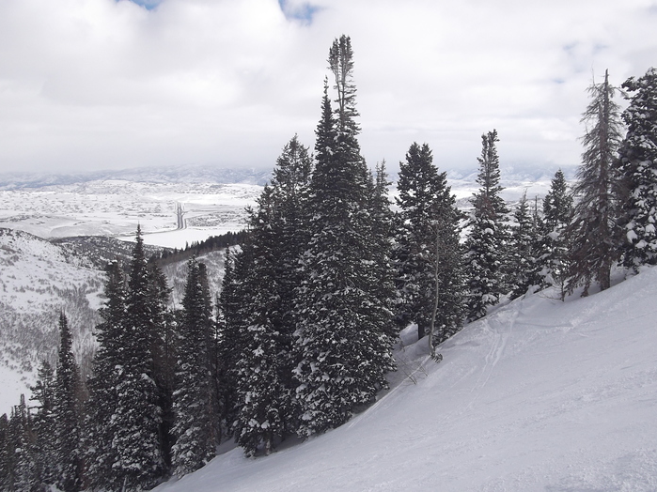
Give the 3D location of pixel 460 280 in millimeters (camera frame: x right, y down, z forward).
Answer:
(9066, 2362, 28490)

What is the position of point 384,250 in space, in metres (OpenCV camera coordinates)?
(3.69, 0.28, 27.12)

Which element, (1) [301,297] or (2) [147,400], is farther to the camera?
(2) [147,400]

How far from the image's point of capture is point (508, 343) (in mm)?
24030

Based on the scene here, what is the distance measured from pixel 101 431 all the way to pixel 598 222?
1457 inches

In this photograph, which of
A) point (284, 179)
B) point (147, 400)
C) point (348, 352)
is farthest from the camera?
point (284, 179)

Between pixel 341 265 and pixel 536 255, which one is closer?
pixel 341 265

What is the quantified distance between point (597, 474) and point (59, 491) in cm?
5523

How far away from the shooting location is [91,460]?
111 feet

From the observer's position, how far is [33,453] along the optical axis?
49003 mm

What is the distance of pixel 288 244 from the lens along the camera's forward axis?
1143 inches

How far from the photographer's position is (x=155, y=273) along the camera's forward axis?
3944 centimetres

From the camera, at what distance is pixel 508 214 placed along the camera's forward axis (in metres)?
36.3

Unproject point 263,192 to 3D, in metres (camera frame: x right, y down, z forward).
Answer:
(-4.73, -3.89, 30.67)

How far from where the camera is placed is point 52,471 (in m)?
46.4

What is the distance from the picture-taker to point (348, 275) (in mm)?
24009

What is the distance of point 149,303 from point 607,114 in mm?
32241

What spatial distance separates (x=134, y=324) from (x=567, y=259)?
96.5ft

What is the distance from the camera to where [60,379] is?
139 feet

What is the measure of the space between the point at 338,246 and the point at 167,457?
23.6m

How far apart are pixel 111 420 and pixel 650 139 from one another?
3829 cm

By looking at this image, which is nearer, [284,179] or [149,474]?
[149,474]

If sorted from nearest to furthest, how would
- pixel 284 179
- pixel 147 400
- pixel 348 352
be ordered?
pixel 348 352 → pixel 147 400 → pixel 284 179
